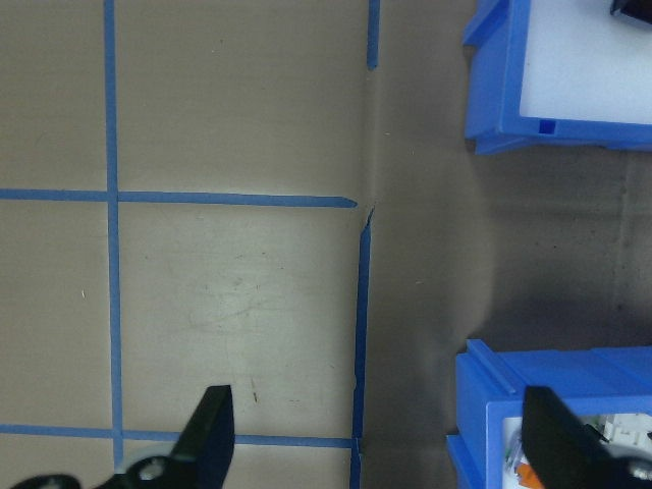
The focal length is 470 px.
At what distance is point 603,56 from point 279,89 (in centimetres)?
27.7

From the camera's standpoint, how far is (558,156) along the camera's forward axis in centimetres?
42.4

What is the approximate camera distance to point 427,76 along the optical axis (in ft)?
1.381

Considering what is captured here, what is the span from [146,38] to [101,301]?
0.248 m

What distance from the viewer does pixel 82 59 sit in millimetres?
429

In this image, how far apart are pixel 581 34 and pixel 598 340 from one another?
0.273 m

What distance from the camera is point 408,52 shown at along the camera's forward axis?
419 millimetres

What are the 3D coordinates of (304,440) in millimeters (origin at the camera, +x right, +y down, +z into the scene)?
(-26, 191, 461)

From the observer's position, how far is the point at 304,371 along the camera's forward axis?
453 mm

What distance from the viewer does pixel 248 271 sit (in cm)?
44.5

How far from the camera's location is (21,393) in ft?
1.526

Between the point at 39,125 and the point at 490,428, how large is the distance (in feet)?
1.515

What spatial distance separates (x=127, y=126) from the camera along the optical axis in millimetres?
434

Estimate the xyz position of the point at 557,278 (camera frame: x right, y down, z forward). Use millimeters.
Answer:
(210, 31, 436)

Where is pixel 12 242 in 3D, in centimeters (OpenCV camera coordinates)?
(-30.3, -0.2, 44.9)

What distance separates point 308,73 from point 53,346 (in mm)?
358

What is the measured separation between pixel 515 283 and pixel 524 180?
0.311ft

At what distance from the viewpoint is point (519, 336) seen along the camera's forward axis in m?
0.442
